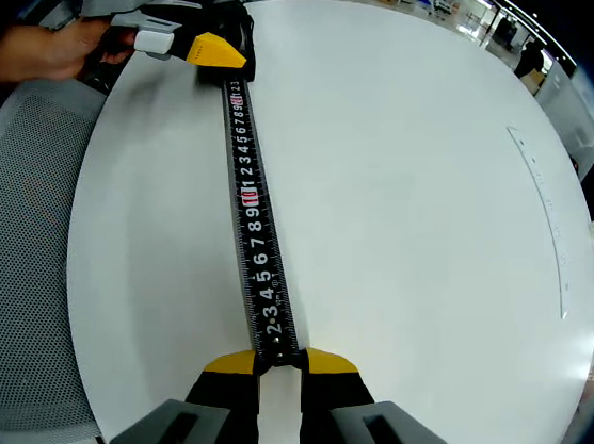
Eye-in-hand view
Q: Camera distance of the black tape measure?
A: About 11.5 cm
Q: Is the black tape measure small enough across to fit a 1 cm opening? (yes/no)
A: No
